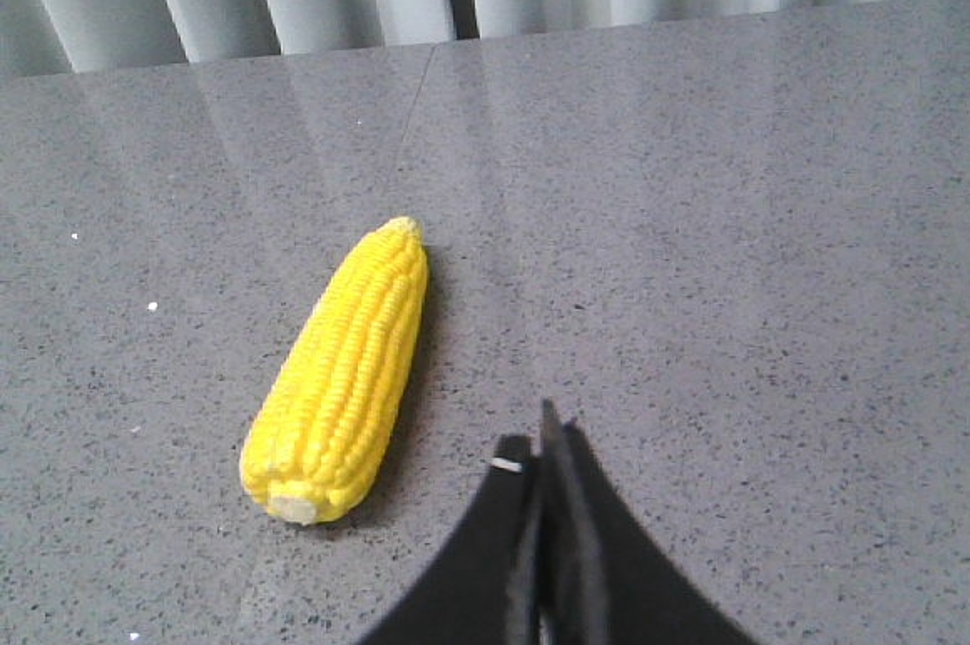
Q: Where along the depth axis is the corn, counting from the camera (mm)? Just the number.
A: 299
Q: Planning a pinch grasp on the corn: how wide is it (mm)? Just the number.
A: 48
